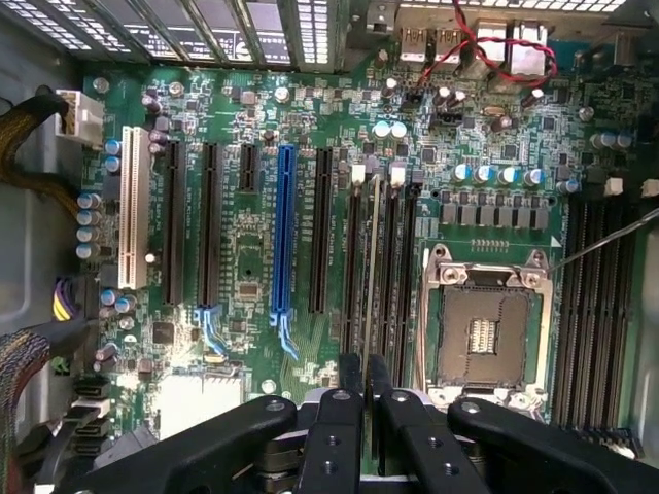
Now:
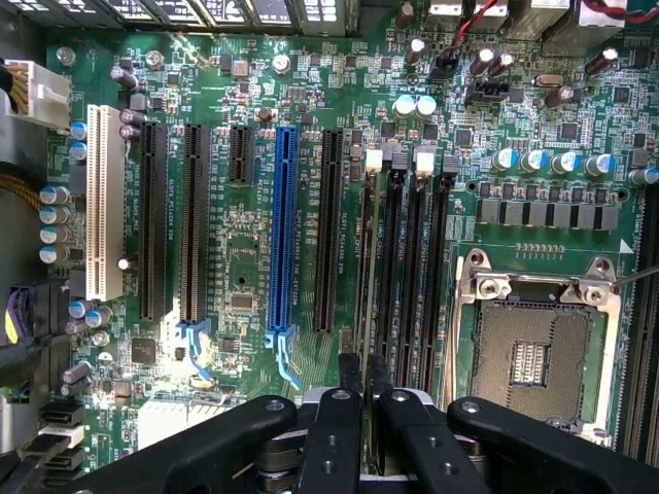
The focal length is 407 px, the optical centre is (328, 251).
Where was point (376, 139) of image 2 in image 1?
[359, 156]
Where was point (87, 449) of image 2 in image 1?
[112, 420]
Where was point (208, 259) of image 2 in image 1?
[220, 254]
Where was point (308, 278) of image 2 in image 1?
[304, 269]
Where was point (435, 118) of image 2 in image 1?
[405, 140]
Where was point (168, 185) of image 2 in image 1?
[186, 193]
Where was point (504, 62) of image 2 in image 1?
[458, 97]
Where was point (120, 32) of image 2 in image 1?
[146, 66]
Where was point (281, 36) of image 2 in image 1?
[281, 72]
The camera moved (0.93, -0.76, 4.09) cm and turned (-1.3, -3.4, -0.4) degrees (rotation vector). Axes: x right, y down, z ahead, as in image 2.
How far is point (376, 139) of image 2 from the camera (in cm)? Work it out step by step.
Same point in image 1: (359, 156)
Lens distortion: small
Without the rotation = (359, 156) rotated by (1.3, 3.4, 0.4) degrees = (384, 146)
Parallax in x = 384 - 376 = 8 px, too small to triangulate
Depth by eye: about 18.2 cm
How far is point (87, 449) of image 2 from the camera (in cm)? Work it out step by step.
Same point in image 1: (112, 420)
Lens distortion: small
Without the rotation = (112, 420) rotated by (1.3, 3.4, 0.4) degrees = (143, 403)
Parallax in x = 143 - 87 = 56 px
Pixels from centre = 143 - 328 = -185 px
Depth = (focal length * move right - pixels from centre * move ahead) / parallax = (407 * 0.93 - (-185) * 4.09) / 56 = (378.51 - (-756.65)) / 56 = 1135.16 / 56 = 20.3 cm
